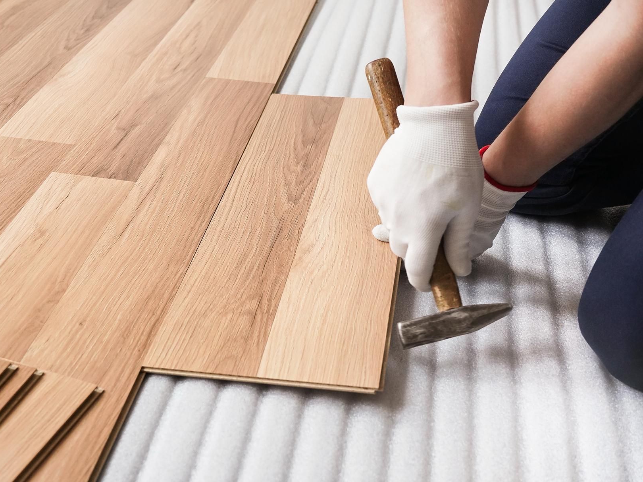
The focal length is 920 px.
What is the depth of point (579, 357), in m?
0.833
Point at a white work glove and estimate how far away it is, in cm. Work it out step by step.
Location: (429, 189)
Opposite edges: (421, 289), (435, 106)
Size in pixels = √((435 - 421)² + (289 - 106)²) = 184 px
Physical size ≈ 15.8 cm
Distance from the camera = focal length · physical size / size in pixels = 920 · 15.8 / 184 = 79.0 cm
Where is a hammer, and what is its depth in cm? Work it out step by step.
Location: (443, 272)
Opposite edges: (376, 60), (454, 334)
Size in pixels = √((454 - 376)² + (334 - 60)²) = 285 px
Physical size ≈ 24.7 cm
Distance from the camera = focal length · physical size / size in pixels = 920 · 24.7 / 285 = 79.7 cm
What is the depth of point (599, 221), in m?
0.981
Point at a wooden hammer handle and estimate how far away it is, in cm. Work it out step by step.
Location: (390, 121)
Opposite edges: (376, 60), (452, 306)
Size in pixels = √((452 - 376)² + (306 - 60)²) = 257 px
Physical size ≈ 23.5 cm
Distance from the camera = focal length · physical size / size in pixels = 920 · 23.5 / 257 = 84.1 cm
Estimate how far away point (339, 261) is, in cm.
89.6
